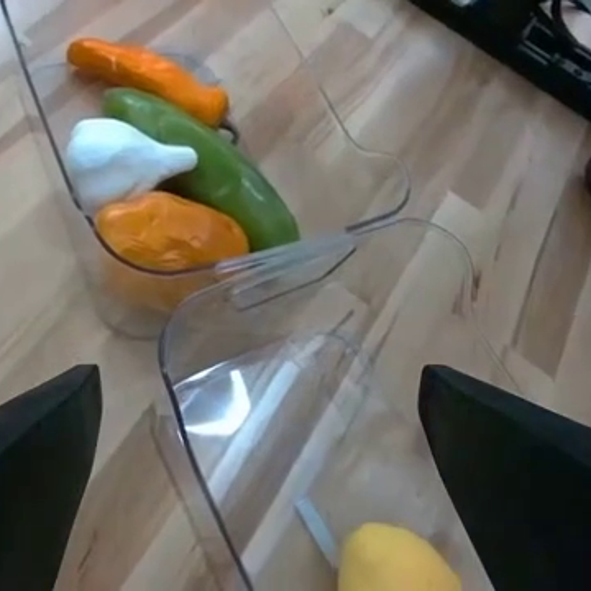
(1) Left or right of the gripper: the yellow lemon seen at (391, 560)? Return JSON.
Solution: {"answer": "right"}
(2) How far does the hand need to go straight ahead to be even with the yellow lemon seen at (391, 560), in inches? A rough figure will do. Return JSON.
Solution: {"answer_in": 4}
